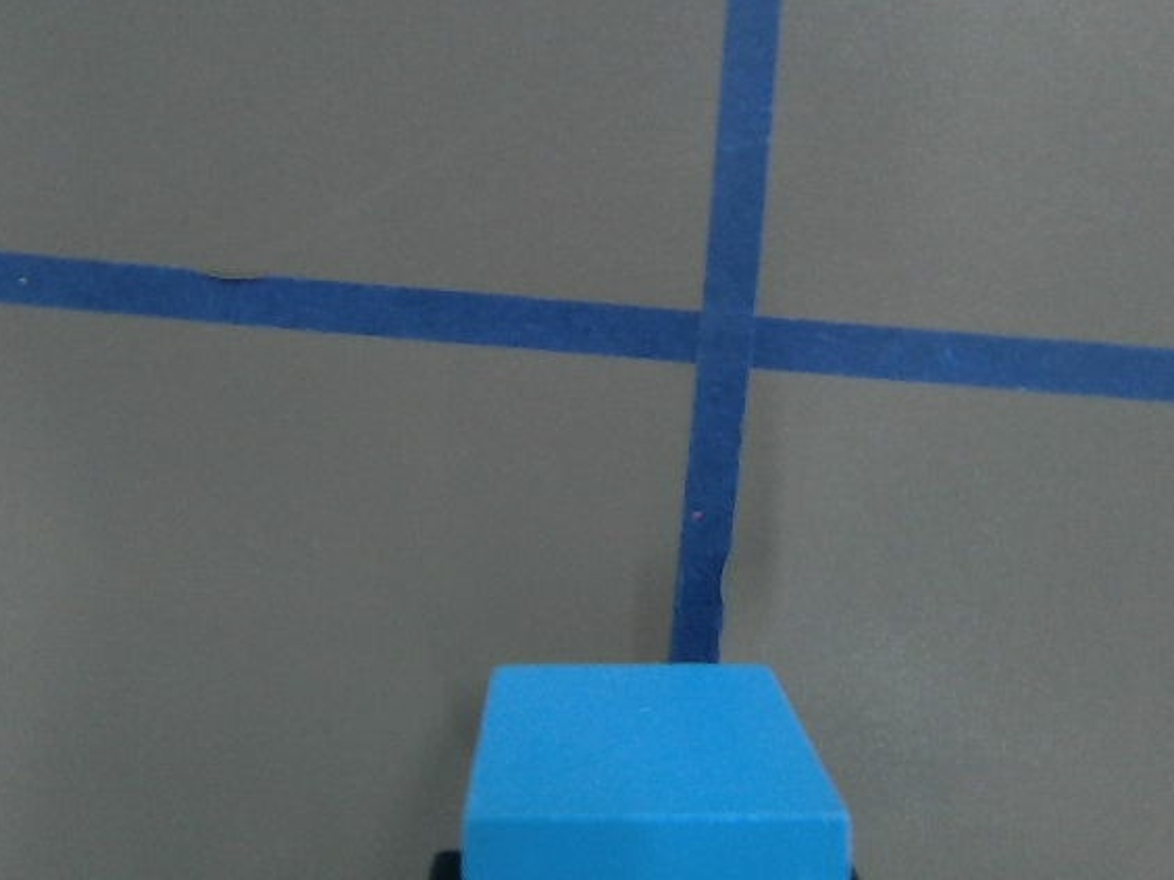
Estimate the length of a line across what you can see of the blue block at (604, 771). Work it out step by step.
Real size ≈ 4.7 cm
Edges: (473, 771), (825, 771)
Apparent size = 825 − 473 = 352 px
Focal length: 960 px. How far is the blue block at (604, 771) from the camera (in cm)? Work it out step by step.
Depth = focal length × real size / apparent size = 960 × 4.7 / 352 = 12.8 cm
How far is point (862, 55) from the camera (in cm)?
17.8
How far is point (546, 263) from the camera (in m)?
0.18
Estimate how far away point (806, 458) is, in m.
0.19
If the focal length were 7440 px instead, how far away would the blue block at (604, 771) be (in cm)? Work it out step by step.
Depth = focal length × real size / apparent size = 7440 × 4.7 / 352 = 99.3 cm
